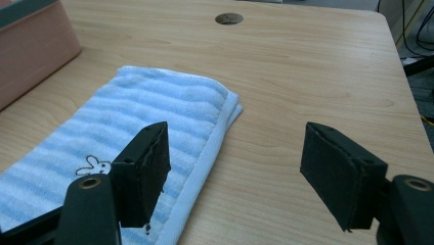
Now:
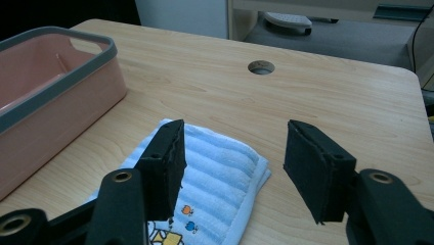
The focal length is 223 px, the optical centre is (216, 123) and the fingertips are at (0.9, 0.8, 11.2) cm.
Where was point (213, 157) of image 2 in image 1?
[177, 96]
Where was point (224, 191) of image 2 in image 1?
[190, 125]
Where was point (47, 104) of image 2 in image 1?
out of view
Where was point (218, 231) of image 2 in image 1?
[185, 163]
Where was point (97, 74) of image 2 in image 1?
[37, 19]
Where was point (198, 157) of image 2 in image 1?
[160, 97]
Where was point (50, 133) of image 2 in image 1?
out of view
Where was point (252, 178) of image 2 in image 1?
[221, 111]
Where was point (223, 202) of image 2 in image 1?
[190, 136]
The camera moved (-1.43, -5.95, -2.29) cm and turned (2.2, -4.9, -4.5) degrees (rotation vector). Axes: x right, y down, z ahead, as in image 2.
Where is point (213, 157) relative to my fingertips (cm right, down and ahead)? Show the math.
Same point in image 1: (177, 96)
Lens distortion: small
Without the rotation = (177, 96) rotated by (-2.2, 4.9, 4.5) degrees = (198, 103)
Shift in y = 103 - 157 = -54 px
Pixels from centre = 103 - 123 = -20 px
Depth = (focal length * move down - pixels from centre * move ahead) / shift = (223 * (-5.95) - (-20) * (-2.29)) / (-54) = (-1326.85 - 45.8) / (-54) = -1372.65 / (-54) = 25.4 cm
Right of the camera = (x - centre x) * depth / focal length = (213 - 216) * 25.4 / 223 = -0.3 cm
Down from the camera = (y - centre y) * depth / focal length = (157 - 123) * 25.4 / 223 = 3.9 cm
From the fingertips = (right, down, depth) - fingertips = (-0.3, 3.9, 25.4) - (0.9, 0.8, 11.2) = (-1.2, 3.1, 14.2) cm
Between the fingers? no
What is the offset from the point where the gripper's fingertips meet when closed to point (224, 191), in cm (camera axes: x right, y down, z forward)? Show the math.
Same point in image 1: (190, 125)
Lens distortion: small
Without the rotation = (190, 125) rotated by (-2.2, 4.9, 4.5) degrees = (209, 132)
Shift in y = 132 - 191 = -59 px
Pixels from centre = 132 - 123 = 9 px
Depth = (focal length * move down - pixels from centre * move ahead) / shift = (223 * (-5.95) - 9 * (-2.29)) / (-59) = (-1326.85 - (-20.61)) / (-59) = -1306.24 / (-59) = 22.1 cm
Right of the camera = (x - centre x) * depth / focal length = (224 - 216) * 22.1 / 223 = 0.8 cm
Down from the camera = (y - centre y) * depth / focal length = (191 - 123) * 22.1 / 223 = 6.7 cm
From the fingertips = (right, down, depth) - fingertips = (0.8, 6.7, 22.1) - (0.9, 0.8, 11.2) = (-0.1, 5.9, 10.9) cm
Between the fingers? no
